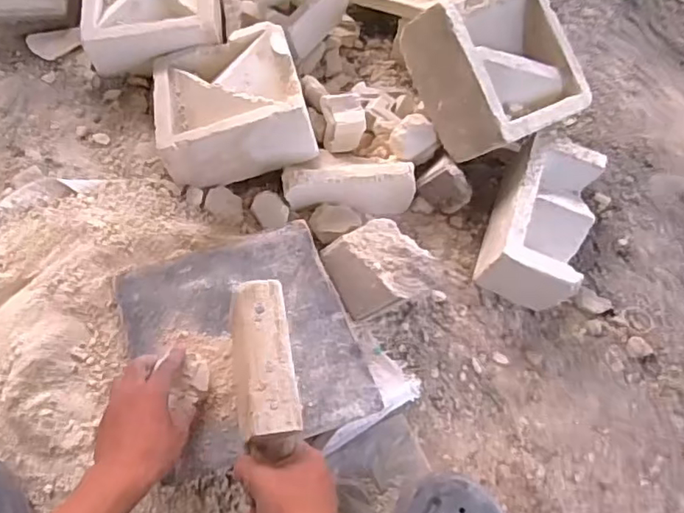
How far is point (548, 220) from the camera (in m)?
0.709
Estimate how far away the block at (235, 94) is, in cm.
81.5
